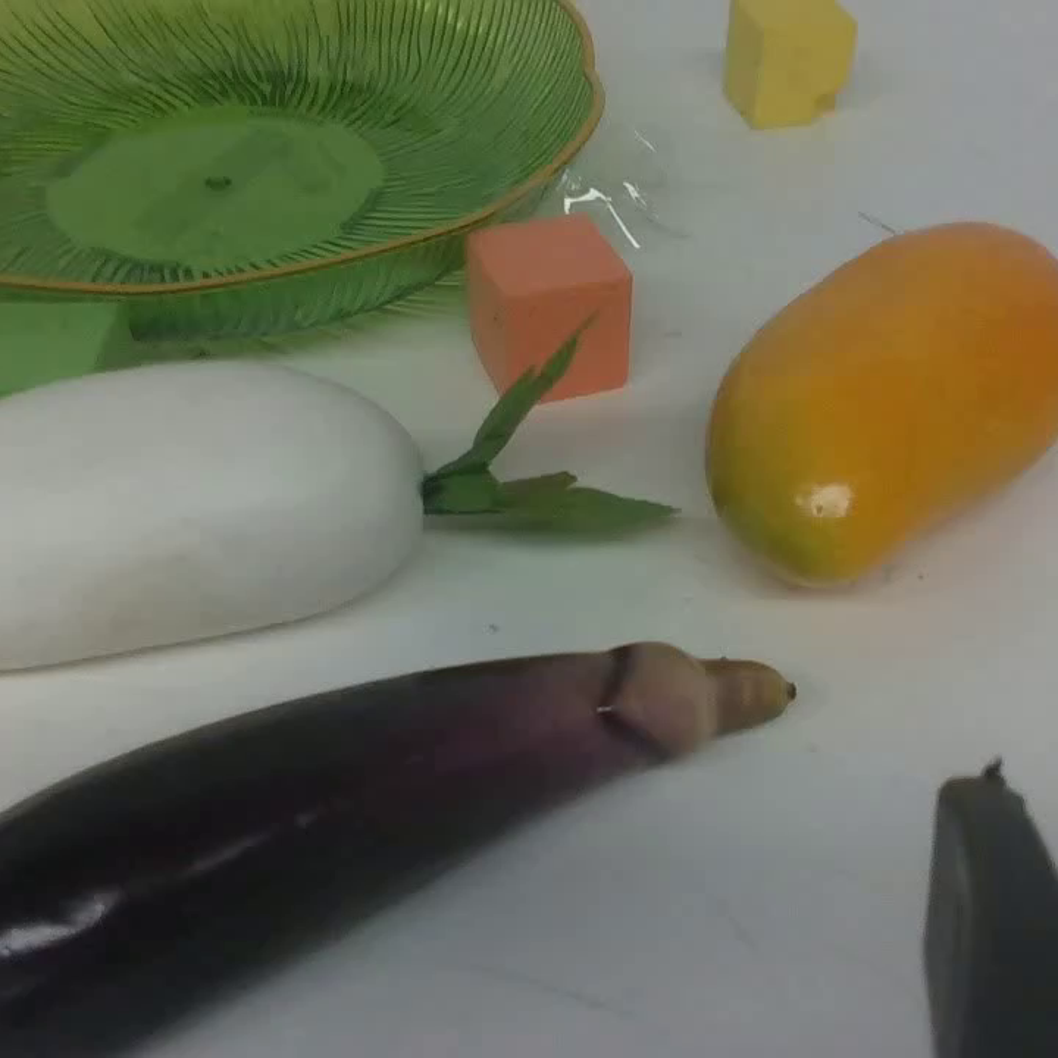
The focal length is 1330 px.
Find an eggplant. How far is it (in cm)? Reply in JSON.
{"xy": [187, 861], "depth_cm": 20.0}
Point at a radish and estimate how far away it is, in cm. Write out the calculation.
Location: (160, 504)
Edge pixels: (199, 362), (245, 631)
Apparent size = √((245 - 199)² + (631 - 362)²) = 273 px
Actual size ≈ 5.8 cm
Distance = focal length · actual size / apparent size = 1330 · 5.8 / 273 = 28.3 cm
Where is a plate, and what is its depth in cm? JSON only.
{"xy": [232, 163], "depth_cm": 44.5}
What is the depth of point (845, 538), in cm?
26.9
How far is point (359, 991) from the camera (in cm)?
23.2
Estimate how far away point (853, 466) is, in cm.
26.7
